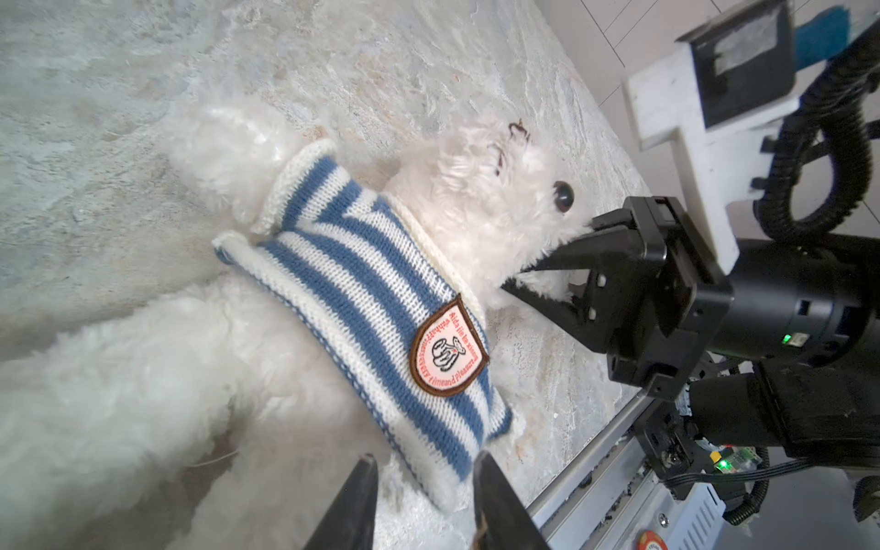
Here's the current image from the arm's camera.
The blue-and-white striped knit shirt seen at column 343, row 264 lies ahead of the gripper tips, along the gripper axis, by 6 centimeters.
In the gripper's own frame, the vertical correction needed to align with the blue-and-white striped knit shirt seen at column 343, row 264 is 4 centimeters up.
